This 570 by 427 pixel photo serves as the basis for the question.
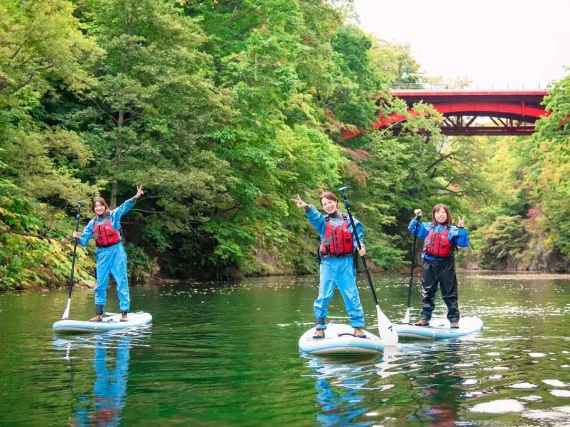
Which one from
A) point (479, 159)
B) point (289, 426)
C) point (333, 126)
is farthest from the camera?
point (479, 159)

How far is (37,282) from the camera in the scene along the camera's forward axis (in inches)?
831

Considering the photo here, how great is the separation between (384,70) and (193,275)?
30.5 meters

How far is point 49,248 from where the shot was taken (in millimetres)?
21734

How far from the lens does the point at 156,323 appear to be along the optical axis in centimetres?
1232

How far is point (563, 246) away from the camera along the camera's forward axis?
53.9 metres

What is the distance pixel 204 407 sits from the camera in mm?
5762

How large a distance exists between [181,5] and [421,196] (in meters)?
22.2

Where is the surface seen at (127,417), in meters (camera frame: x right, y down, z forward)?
(-1.11, 1.44, 5.40)

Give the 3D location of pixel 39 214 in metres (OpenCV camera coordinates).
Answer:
(-7.23, 0.04, 22.55)

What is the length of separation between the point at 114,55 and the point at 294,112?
10.8m

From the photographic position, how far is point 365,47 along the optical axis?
44.0 metres

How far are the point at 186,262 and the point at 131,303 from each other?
1364cm

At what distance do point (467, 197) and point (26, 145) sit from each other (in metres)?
34.4

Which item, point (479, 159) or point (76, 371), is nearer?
point (76, 371)

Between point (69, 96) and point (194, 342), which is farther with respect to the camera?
point (69, 96)

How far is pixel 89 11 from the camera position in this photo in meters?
29.6

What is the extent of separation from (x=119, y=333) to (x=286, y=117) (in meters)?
24.8

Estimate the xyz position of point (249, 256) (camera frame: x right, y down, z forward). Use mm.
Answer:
(-1462, 1814, 31938)

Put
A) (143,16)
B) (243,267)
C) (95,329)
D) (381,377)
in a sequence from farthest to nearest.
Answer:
(243,267)
(143,16)
(95,329)
(381,377)

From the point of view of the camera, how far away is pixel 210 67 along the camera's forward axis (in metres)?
30.1

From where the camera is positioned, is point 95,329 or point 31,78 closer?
point 95,329

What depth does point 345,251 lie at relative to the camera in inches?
352
